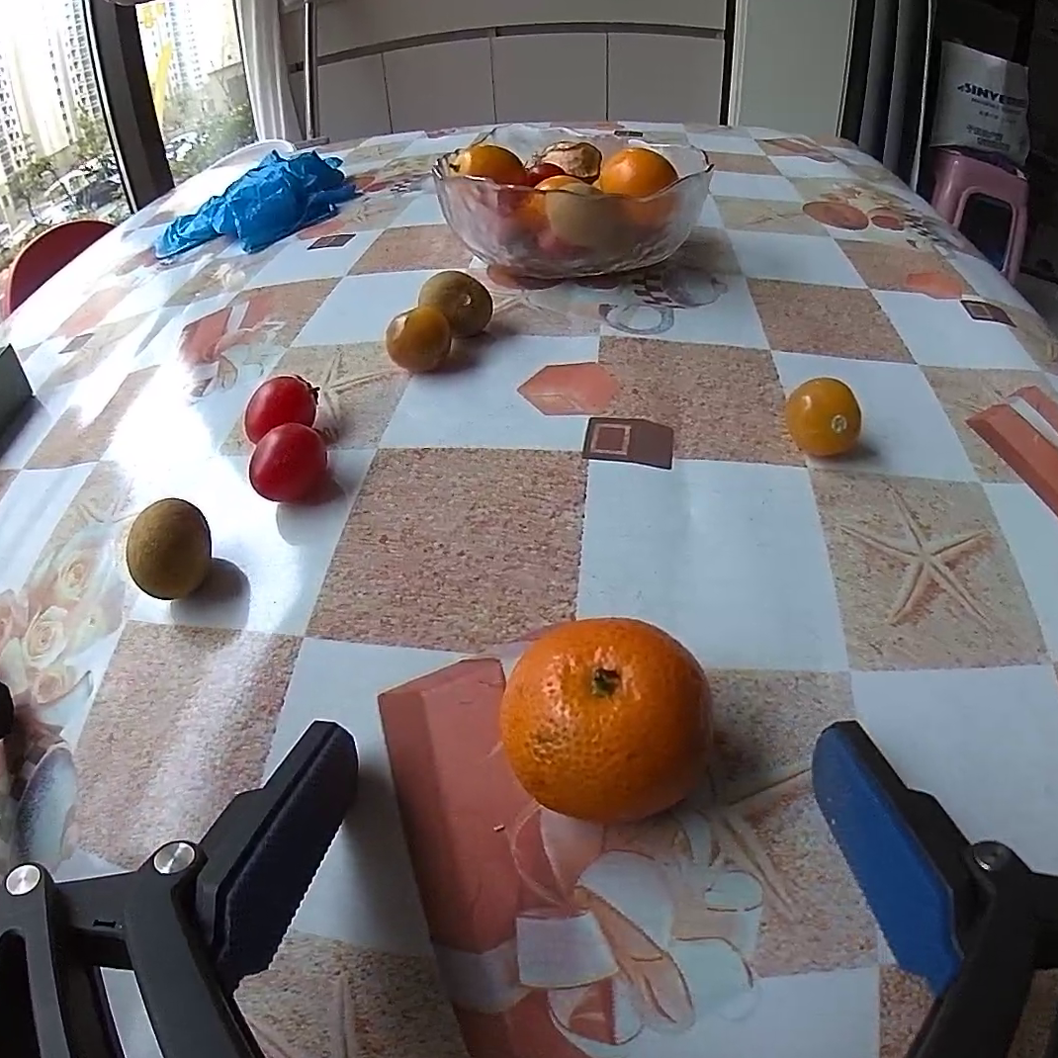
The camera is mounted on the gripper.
Which is the shorter object by length in real life, the large mandarin or the tan round fruit at (170, 548)?
The tan round fruit
Measured from the camera's view, what's the offset of the tan round fruit at (170, 548) from the single yellow-orange fruit at (823, 415) in left/right, up/down and forward/back?
17.2 centimeters left, 3.8 centimeters down, 3.2 centimeters back
The single yellow-orange fruit at (823, 415) is the target. Does the large mandarin need to go farther from the camera or closer to it to reach it? Answer with one word.
Farther
